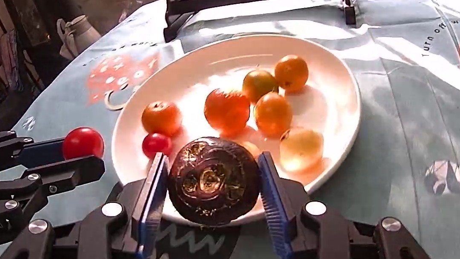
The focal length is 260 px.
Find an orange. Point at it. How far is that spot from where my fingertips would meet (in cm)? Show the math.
Where the fingertips would meet: at (217, 165), depth: about 12.9 cm
Orange: at (226, 108), depth: about 23.7 cm
Forward = object depth - fingertip depth = 23.7 - 12.9 = 10.8 cm
Right of the fingertips: about 0.9 cm
Down from the fingertips: about -2.3 cm
Straight-line distance = sqrt(forward^2 + right^2 + down^2) = sqrt(10.8^2 + 0.9^2 + (-2.3)^2) = 11.1 cm
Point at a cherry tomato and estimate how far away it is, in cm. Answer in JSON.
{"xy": [82, 141], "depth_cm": 15.9}
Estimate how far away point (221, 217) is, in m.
0.102
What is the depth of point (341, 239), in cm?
6.0
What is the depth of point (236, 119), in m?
0.238
